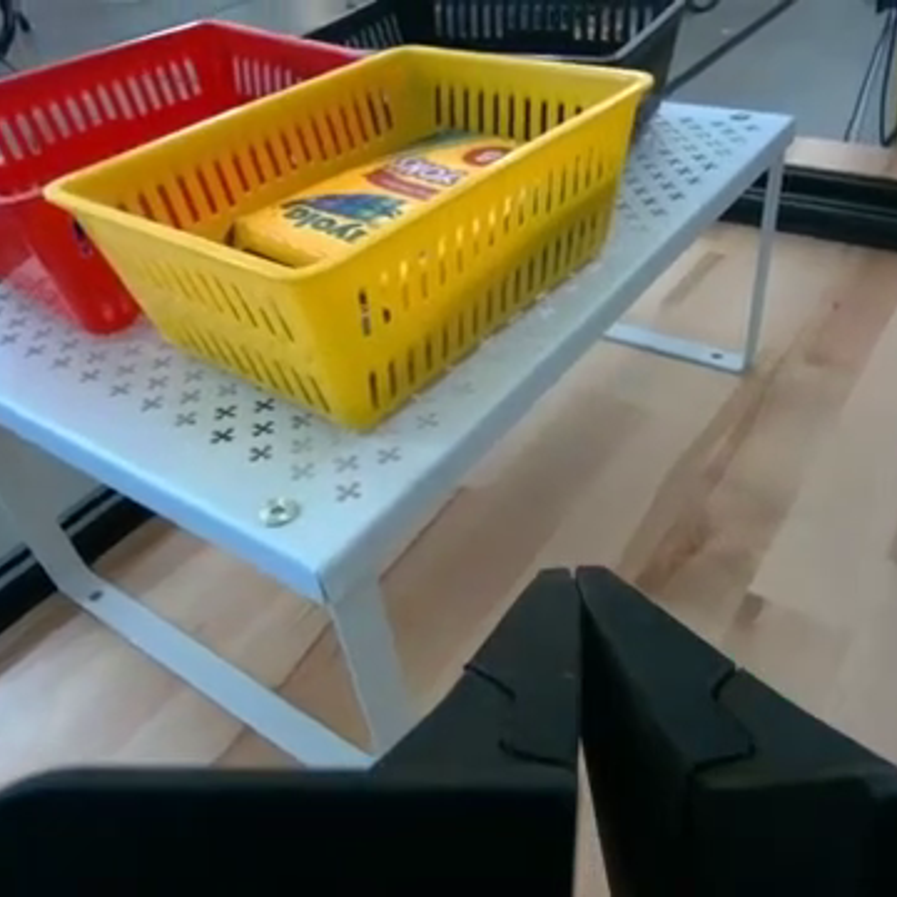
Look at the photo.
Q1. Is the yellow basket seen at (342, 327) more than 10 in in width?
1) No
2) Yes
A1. 1) No

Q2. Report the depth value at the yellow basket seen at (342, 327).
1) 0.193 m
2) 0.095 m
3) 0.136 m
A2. 1) 0.193 m

